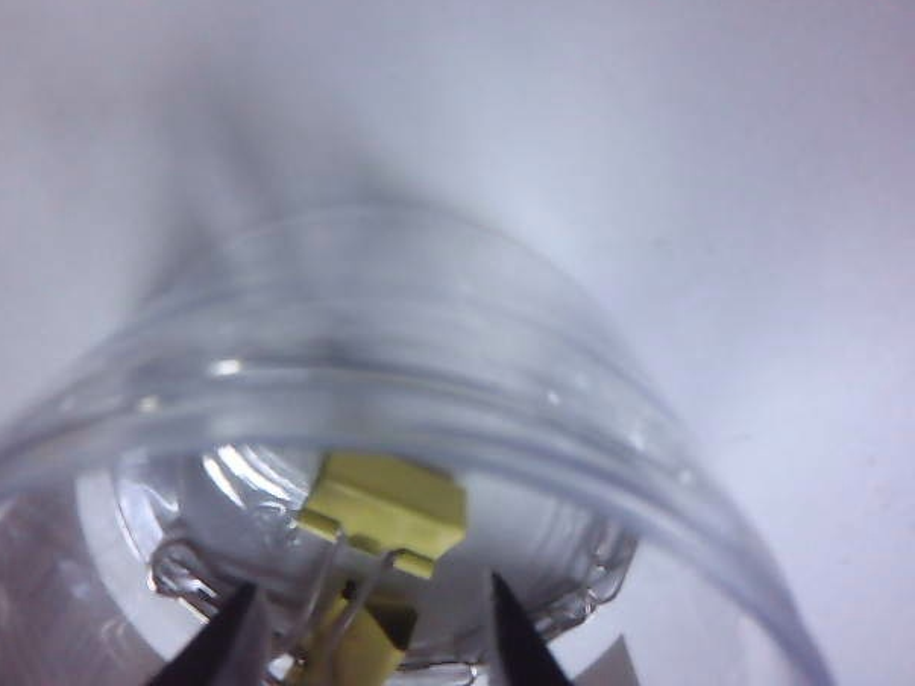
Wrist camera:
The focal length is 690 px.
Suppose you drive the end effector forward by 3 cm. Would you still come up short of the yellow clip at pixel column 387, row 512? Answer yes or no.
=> no
